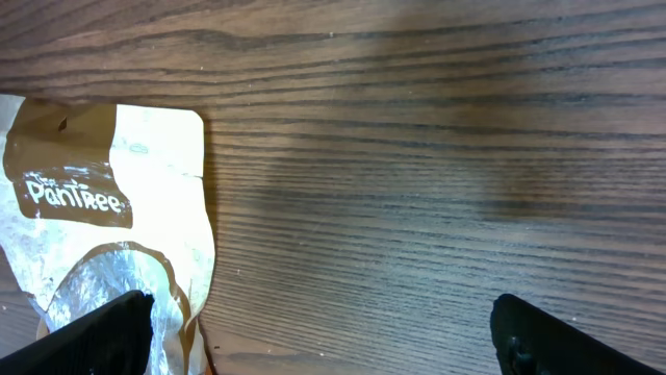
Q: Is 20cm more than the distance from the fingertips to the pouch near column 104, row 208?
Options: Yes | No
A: Yes
